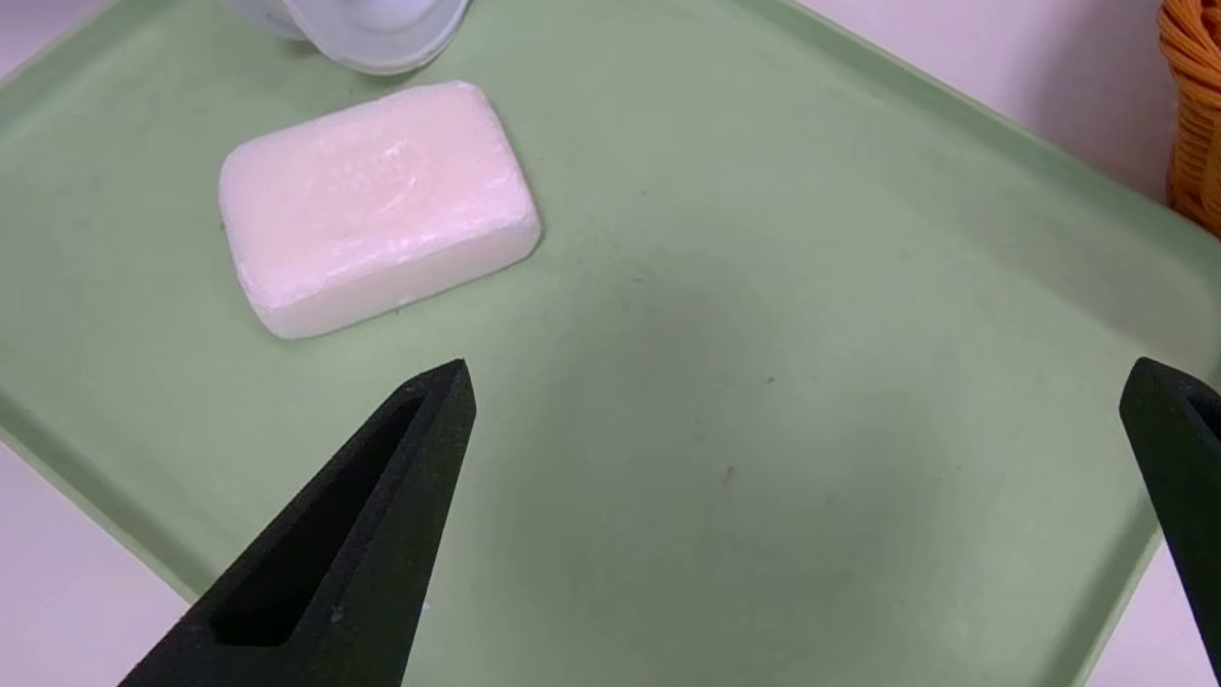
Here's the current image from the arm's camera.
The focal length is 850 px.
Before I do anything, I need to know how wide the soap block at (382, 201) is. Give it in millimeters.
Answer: 85 millimeters or so.
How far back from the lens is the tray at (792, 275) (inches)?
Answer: Its depth is about 10.8 inches.
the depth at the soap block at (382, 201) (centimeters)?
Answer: It's 24.7 centimeters away.
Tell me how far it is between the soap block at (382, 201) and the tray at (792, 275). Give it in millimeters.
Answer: About 126 millimeters.
